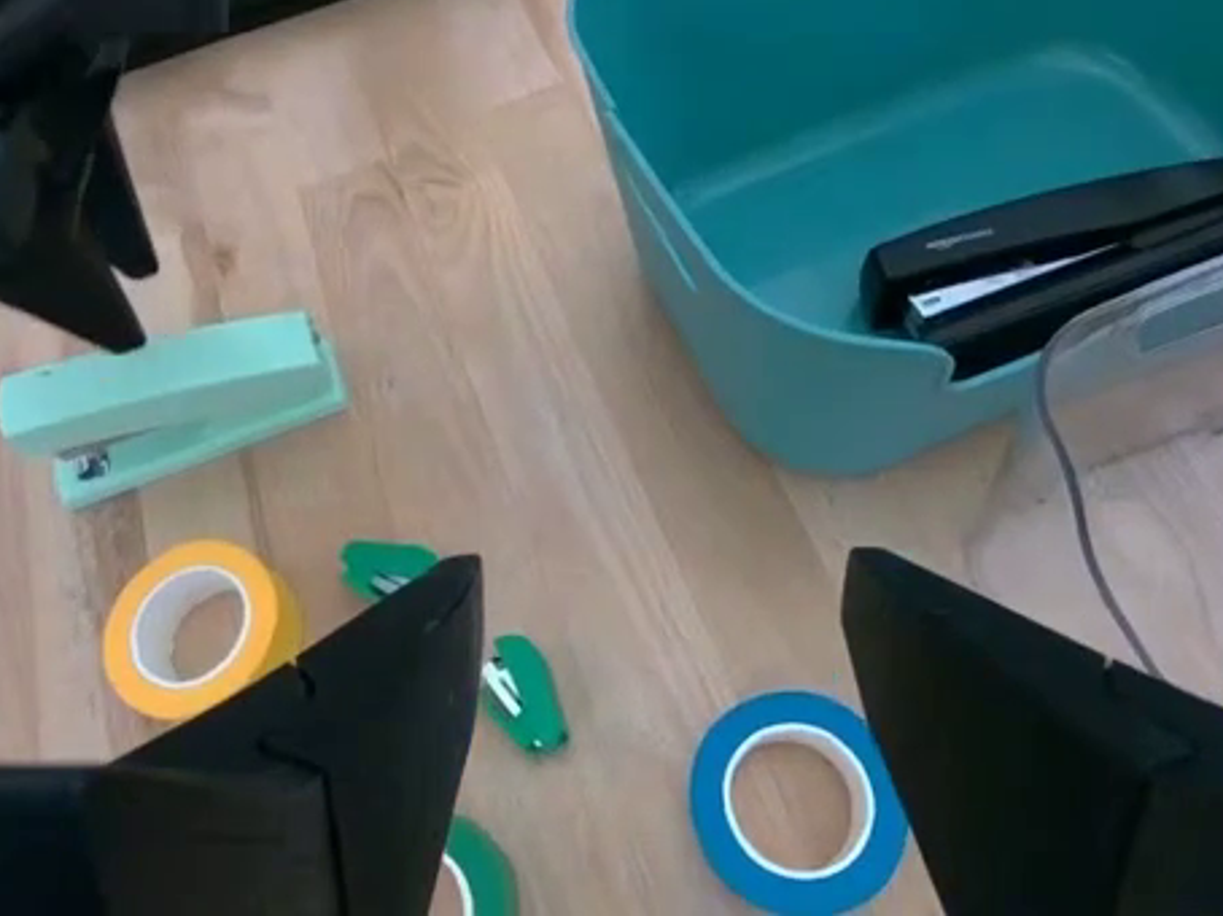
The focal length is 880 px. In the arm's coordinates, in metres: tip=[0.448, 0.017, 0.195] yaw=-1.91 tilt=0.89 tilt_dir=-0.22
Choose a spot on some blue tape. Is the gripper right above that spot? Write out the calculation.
Blue tape: pixel (779, 717)
Going straight down, the gripper lands at: (700, 789)
Offset right in the image ≈ 0.025 m
Offset up in the image ≈ 0.019 m
Image right, in the arm's axes = (cos(yaw), sin(yaw)) = (cos(-1.91), sin(-1.91)) = (-0.333, -0.943)
Image up, in the arm's axes = (-sin(yaw), cos(yaw)) = (0.943, -0.333)
Move = offset right × image right + offset up × image up = 0.025 × (-0.333, -0.943) + 0.019 × (0.943, -0.333) = (0.010, -0.030) m
Goal = tip + move = (0.448, 0.017) + (0.010, -0.030) = (0.458, -0.013) m
Length of the move = √(0.010² + (-0.030)²) = 0.032 m
Lined up (within 0.02 m)? 0.032 ≥ 0.02, so no
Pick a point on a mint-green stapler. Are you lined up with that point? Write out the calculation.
Mint-green stapler: pixel (138, 413)
Going straight down, the gripper lands at: (700, 789)
Offset right in the image ≈ -0.195 m
Offset up in the image ≈ 0.128 m
Image right, in the arm's axes = (cos(yaw), sin(yaw)) = (cos(-1.91), sin(-1.91)) = (-0.333, -0.943)
Image up, in the arm's axes = (-sin(yaw), cos(yaw)) = (0.943, -0.333)
Move = offset right × image right + offset up × image up = -0.195 × (-0.333, -0.943) + 0.128 × (0.943, -0.333) = (0.186, 0.141) m
Goal = tip + move = (0.448, 0.017) + (0.186, 0.141) = (0.634, 0.158) m
Length of the move = √(0.186² + 0.141²) = 0.233 m
Lined up (within 0.02 m)? 0.233 ≥ 0.02, so no
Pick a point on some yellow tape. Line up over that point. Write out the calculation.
Yellow tape: pixel (200, 569)
Going straight down, the gripper lands at: (700, 789)
Offset right in the image ≈ -0.169 m
Offset up in the image ≈ 0.074 m
Image right, in the arm's axes = (cos(yaw), sin(yaw)) = (cos(-1.91), sin(-1.91)) = (-0.333, -0.943)
Image up, in the arm's axes = (-sin(yaw), cos(yaw)) = (0.943, -0.333)
Move = offset right × image right + offset up × image up = -0.169 × (-0.333, -0.943) + 0.074 × (0.943, -0.333) = (0.126, 0.135) m
Goal = tip + move = (0.448, 0.017) + (0.126, 0.135) = (0.574, 0.152) m
Length of the move = √(0.126² + 0.135²) = 0.185 m
Lined up to begin with (within 0.02 m)? 0.185 ≥ 0.02, so no
